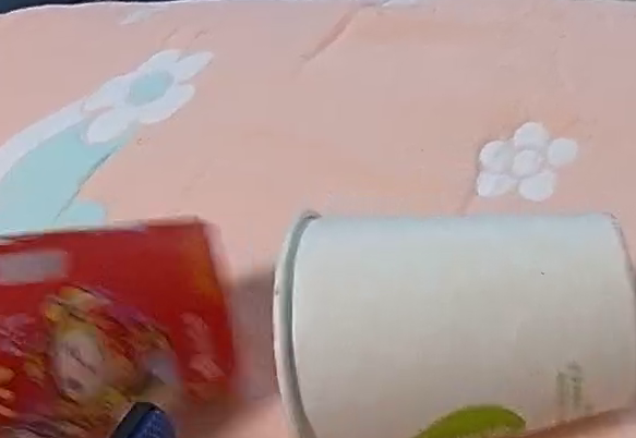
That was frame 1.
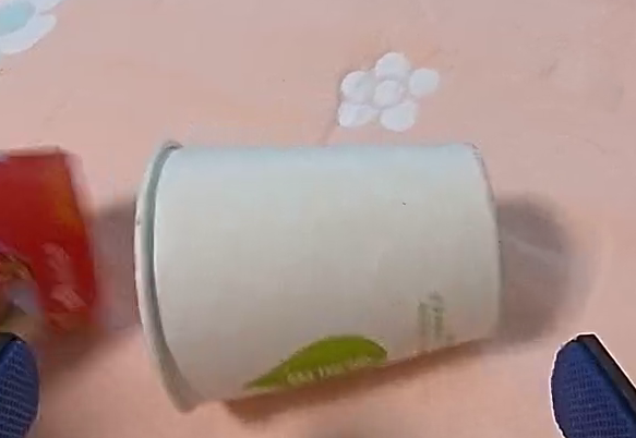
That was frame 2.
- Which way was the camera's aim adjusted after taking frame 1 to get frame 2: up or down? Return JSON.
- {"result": "down"}
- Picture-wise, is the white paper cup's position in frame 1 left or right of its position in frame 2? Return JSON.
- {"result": "right"}
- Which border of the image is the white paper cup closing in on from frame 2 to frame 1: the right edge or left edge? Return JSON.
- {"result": "right edge"}
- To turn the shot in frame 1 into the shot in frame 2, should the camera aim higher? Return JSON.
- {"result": "no"}
